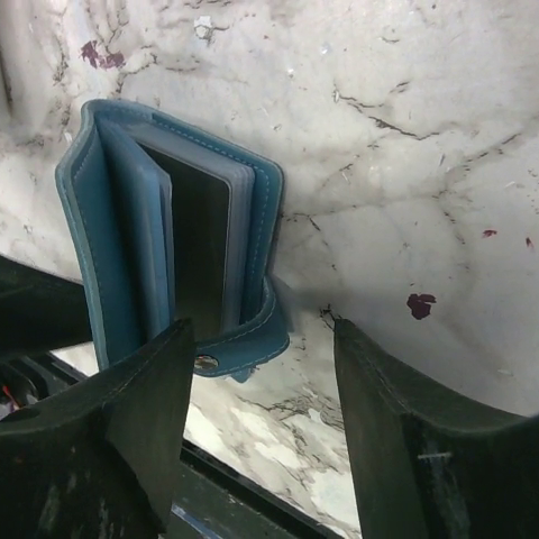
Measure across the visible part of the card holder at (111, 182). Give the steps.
True size ≈ 6.1 cm
Opposite edges: (73, 240), (273, 234)
Apparent size = √((273 - 73)² + (240 - 234)²) = 200 px
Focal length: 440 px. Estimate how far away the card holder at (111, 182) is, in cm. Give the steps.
Depth = focal length × true size / apparent size = 440 × 6.1 / 200 = 13.4 cm
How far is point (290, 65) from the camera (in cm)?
12.1
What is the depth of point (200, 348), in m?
0.145
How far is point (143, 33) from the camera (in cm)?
14.7
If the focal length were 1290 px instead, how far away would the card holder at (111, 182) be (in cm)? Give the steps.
Depth = focal length × true size / apparent size = 1290 × 6.1 / 200 = 39.3 cm
